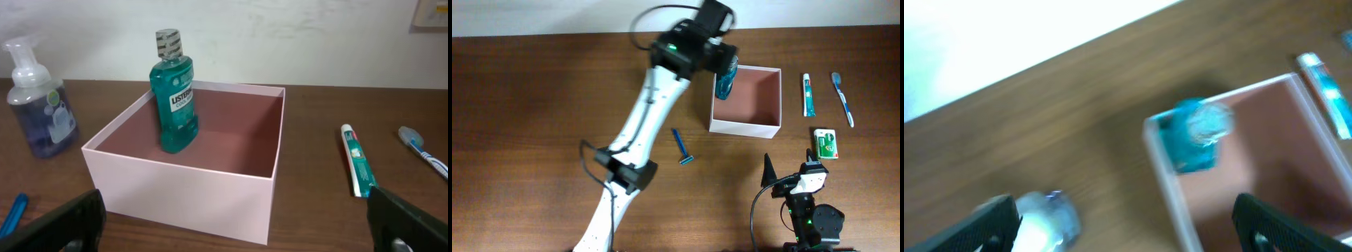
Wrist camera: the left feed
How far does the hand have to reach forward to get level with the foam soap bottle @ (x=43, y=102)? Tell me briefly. That'd be 26.0 cm.
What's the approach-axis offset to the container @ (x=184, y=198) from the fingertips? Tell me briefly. Close to 12.1 cm.
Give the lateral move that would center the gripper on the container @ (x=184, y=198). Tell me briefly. That's 4.4 cm left.
